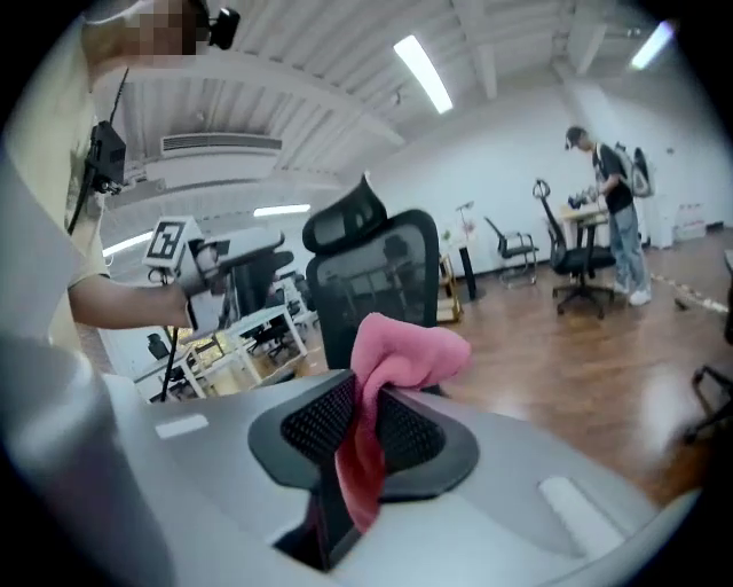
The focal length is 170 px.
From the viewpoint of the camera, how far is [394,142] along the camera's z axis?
2412mm

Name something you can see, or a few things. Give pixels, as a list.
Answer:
- pink cloth (401,349)

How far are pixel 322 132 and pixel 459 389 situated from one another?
339.4 cm

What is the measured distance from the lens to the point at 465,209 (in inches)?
81.25

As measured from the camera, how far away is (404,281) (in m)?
0.41

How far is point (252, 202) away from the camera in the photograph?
3.06 meters

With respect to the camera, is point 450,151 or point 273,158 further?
point 450,151

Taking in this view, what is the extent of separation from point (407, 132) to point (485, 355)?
3.45 meters

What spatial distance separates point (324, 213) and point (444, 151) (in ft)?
9.69

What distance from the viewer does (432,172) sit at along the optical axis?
252.1cm

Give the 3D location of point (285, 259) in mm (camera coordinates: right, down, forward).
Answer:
(-132, -45, 261)

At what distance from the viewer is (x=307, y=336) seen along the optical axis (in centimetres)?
301.0

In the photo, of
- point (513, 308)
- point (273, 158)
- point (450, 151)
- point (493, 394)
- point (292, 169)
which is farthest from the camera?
point (292, 169)

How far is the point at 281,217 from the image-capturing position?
3644 millimetres

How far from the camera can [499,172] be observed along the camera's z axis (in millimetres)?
1933

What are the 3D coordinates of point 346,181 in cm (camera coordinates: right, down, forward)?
(-47.0, -234.0, 346.5)

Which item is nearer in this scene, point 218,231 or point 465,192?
point 465,192

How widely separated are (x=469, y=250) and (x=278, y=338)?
3.47 m
